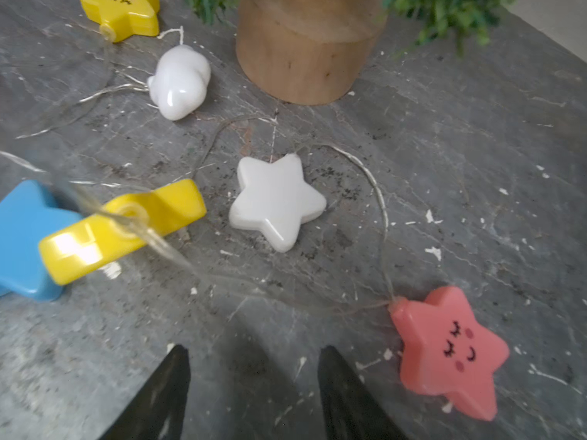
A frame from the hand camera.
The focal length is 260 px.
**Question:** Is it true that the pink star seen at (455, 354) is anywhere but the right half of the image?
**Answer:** No

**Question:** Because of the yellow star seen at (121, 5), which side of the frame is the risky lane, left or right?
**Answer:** Left

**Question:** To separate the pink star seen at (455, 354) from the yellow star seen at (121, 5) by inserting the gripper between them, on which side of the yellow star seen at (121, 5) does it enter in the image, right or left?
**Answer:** Right

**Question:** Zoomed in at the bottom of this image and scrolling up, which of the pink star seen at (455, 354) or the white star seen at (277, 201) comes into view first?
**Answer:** The pink star

